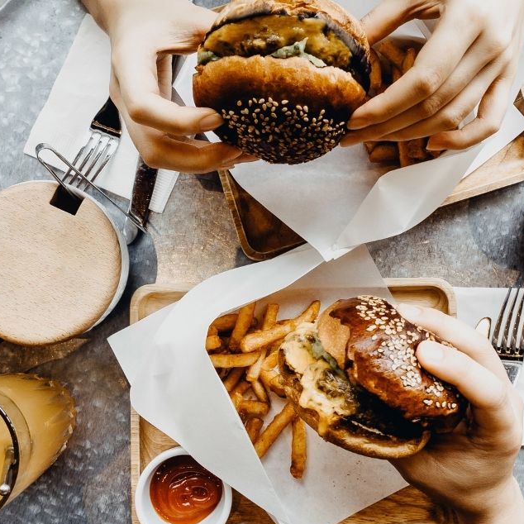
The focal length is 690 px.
Find the depth of the folded napkin at [80, 112]. Use a full sentence.
Answer: The folded napkin at [80, 112] has a depth from the camera of 54.1cm.
Does the point at [168, 392] lie beyond 20cm of the camera?
Answer: yes
How much distance separates the camera from the point at [256, 199]? Use a full sentence.
Answer: From the viewpoint of this photo, the point at [256, 199] is 52.5cm away.
which is deeper the wooden tray at [251, 517] or the burger with sesame bun at [366, 379]
Use a full sentence.
Answer: Of the wooden tray at [251, 517] and the burger with sesame bun at [366, 379], the one with the larger depth is the wooden tray.
With the point at [243, 29] as zero, what's the depth of the point at [149, 375]? Use a full sentence.
Answer: The front-to-back separation from the point at [243, 29] back to the point at [149, 375] is 14.0cm.
What is the distance between the burger with sesame bun at [366, 379] and the folded napkin at [80, 112], measured point to point? Use a full sentence.
Answer: The vector from the burger with sesame bun at [366, 379] to the folded napkin at [80, 112] has a length of 31.2cm.
Roughly how far is the wooden tray at [251, 517] from the point at [168, 392] in the actual scene? Use a full sentence.
Answer: The estimated distance from the point at [168, 392] to the wooden tray at [251, 517] is 11.9cm.
